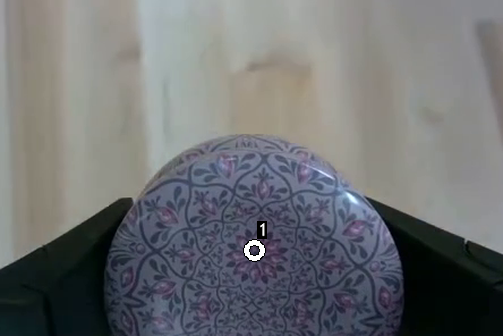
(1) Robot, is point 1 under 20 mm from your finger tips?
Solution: no
